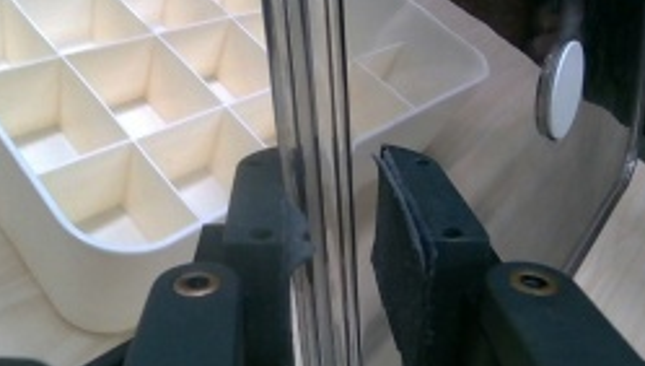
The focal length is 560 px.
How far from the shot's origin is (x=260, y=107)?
12.11 inches

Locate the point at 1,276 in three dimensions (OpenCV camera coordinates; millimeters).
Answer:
(-140, 41, 236)

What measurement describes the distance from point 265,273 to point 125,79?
0.264m

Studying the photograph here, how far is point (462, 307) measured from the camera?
0.079 m

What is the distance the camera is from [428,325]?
0.264 feet

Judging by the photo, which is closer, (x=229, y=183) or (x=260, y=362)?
(x=260, y=362)

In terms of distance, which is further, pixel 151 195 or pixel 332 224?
pixel 151 195

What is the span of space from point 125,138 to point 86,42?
0.130 meters

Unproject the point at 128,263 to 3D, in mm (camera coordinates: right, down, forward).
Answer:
(-65, 27, 186)

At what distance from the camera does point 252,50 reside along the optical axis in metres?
0.342

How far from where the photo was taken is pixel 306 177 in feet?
0.267

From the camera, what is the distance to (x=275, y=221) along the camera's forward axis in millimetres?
82

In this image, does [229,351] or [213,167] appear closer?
[229,351]

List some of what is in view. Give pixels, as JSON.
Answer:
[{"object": "clear sheet", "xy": [309, 107]}]

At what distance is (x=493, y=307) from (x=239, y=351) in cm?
3.1

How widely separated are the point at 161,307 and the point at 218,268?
0.010 m

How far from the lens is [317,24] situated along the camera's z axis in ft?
0.237

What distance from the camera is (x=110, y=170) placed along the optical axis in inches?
9.79
